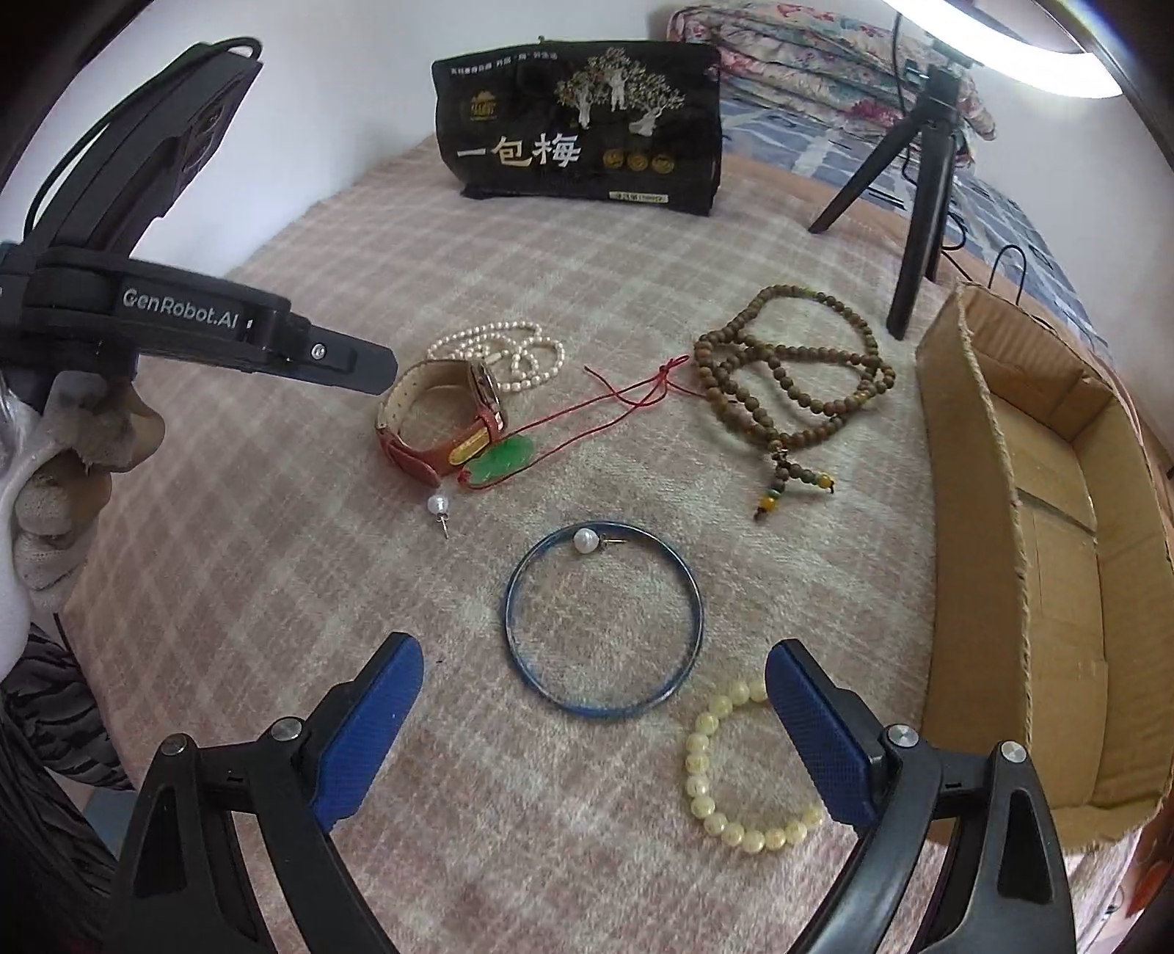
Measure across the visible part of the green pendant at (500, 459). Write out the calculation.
Actual span ≈ 3.2 cm
Endpoints: (463, 478), (532, 443)
Span in pixels = sqrt((532 - 463)^2 + (478 - 443)^2) = 77 px
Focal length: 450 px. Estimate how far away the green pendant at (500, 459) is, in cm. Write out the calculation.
Depth = focal length * actual span / span in pixels = 450 * 3.2 / 77 = 18.7 cm
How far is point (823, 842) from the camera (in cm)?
10.8
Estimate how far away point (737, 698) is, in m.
0.135
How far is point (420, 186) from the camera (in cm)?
35.3
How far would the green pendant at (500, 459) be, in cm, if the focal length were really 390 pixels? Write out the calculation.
Depth = focal length * actual span / span in pixels = 390 * 3.2 / 77 = 16.2 cm
